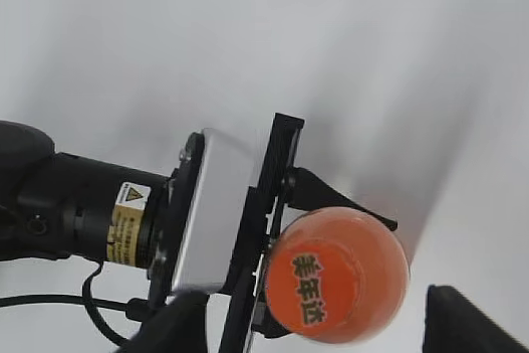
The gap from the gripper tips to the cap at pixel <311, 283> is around 3.1 centimeters.
